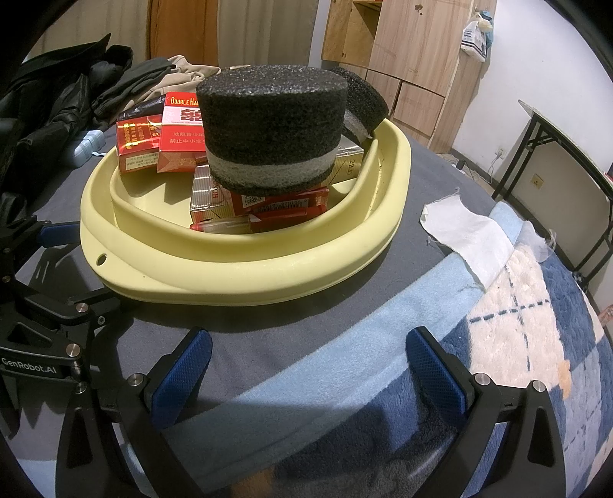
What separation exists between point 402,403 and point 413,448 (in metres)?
0.029

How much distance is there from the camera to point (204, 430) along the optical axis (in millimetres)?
88

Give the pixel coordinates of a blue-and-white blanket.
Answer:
(529, 337)

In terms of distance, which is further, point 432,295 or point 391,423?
point 432,295

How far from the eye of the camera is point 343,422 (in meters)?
0.099

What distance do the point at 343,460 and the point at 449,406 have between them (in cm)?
6.2

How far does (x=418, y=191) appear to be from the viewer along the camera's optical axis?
21.8 centimetres

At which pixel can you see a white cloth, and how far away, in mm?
(471, 234), 177 mm

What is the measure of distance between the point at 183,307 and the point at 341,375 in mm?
101

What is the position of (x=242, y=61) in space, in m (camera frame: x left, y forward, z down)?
(0.435, 1.136, -1.337)

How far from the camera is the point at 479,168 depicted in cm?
135.5

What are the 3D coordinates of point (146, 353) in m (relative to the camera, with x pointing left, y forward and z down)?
(0.095, 0.109, 0.054)

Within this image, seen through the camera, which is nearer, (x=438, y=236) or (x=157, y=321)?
(x=157, y=321)

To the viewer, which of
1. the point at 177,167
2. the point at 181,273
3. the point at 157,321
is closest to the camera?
the point at 181,273

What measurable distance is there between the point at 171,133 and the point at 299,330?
180 millimetres

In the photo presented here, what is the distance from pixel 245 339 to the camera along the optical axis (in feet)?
0.411

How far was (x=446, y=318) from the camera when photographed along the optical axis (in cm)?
13.7

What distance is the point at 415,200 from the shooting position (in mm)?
209

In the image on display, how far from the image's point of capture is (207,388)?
10.6cm
